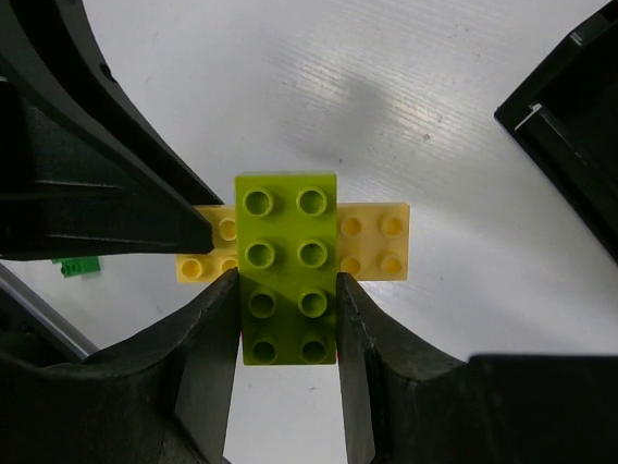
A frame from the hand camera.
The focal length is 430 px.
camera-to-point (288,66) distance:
326 millimetres.
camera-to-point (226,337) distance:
117 millimetres.
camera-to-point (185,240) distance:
156 millimetres.
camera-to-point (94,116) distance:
167 millimetres.
